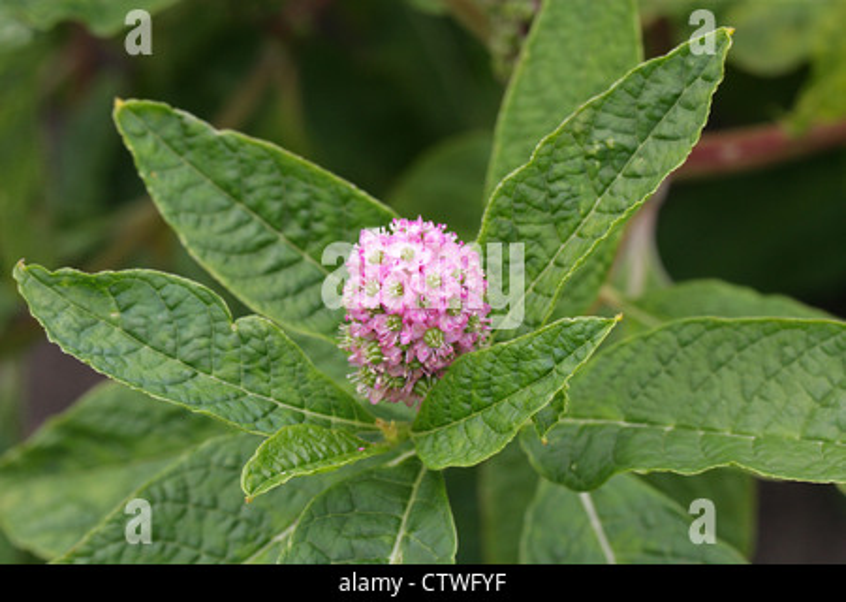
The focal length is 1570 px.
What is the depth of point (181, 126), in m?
0.38
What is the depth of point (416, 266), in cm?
34.0
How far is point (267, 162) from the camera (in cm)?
38.5
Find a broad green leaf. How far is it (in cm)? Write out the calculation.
Location: (185, 347)
Edges: (15, 275), (369, 422)
Size in pixels = √((369 - 15)² + (422 - 275)²) = 383 px
True size ≈ 8.5 cm
Depth = focal length × true size / size in pixels = 1570 × 8.5 / 383 = 34.8 cm
